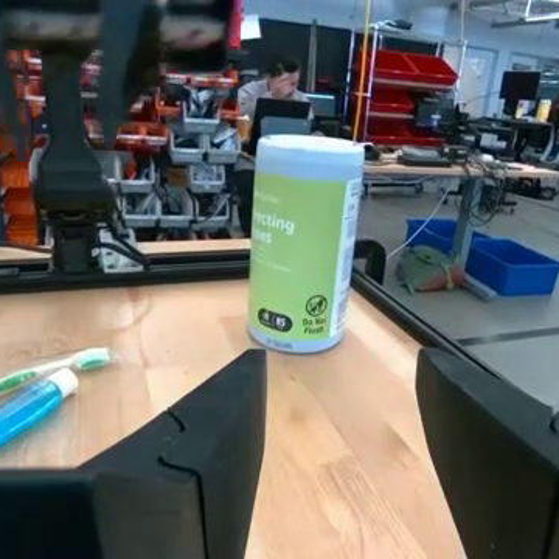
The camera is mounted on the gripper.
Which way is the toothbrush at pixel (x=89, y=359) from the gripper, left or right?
left
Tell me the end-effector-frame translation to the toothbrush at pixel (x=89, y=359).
left: 20.1 cm, down: 17.6 cm and forward: 31.4 cm
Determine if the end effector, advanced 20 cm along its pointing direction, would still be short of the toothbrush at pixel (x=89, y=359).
yep
